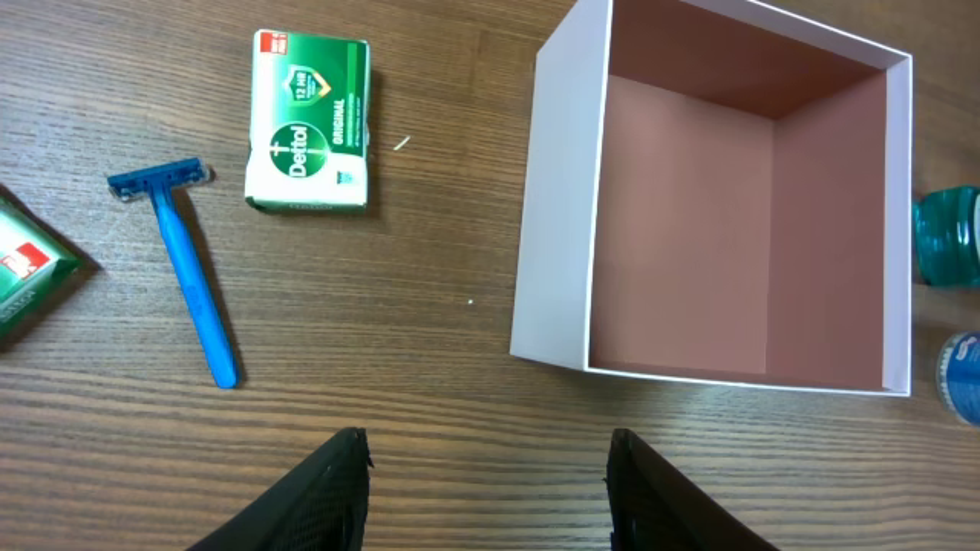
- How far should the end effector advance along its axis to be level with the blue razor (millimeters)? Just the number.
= 160
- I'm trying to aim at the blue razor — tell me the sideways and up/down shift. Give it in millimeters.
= left by 160, up by 10
